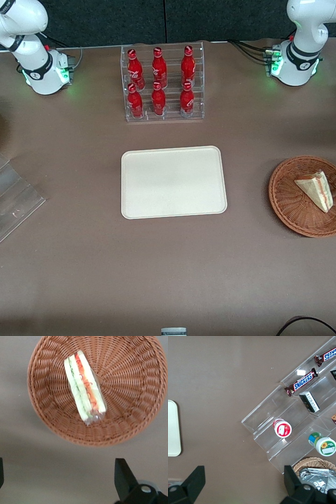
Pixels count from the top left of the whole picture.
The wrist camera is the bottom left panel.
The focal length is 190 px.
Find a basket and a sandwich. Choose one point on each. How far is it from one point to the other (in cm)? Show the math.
Basket: pixel (132, 344), depth ≈ 41.0 cm
Sandwich: pixel (84, 389), depth ≈ 35.9 cm
Offset in the image plane ≈ 14.7 cm
Depth offset = 41.0 − 35.9 = 5.1 cm
Distance = √(offset in the image plane² + depth offset²) = √(14.7² + 5.1²) = 15.6 cm
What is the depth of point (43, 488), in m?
0.550
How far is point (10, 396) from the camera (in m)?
0.477
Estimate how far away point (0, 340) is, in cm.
44.0
